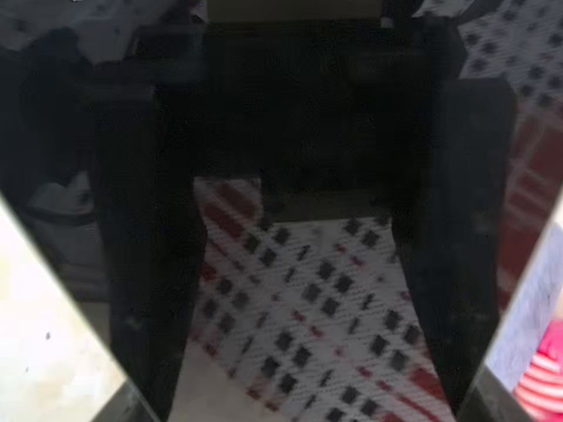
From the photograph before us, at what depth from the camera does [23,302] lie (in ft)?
0.516

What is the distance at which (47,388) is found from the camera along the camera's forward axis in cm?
16.6

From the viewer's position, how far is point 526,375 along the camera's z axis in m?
0.340

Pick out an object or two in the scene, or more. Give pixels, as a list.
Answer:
- phone (285, 104)

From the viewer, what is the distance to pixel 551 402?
1.078 ft

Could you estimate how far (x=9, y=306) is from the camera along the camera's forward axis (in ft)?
0.509

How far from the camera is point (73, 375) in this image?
17.0 centimetres

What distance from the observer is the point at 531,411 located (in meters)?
0.342

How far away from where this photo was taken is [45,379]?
0.165m
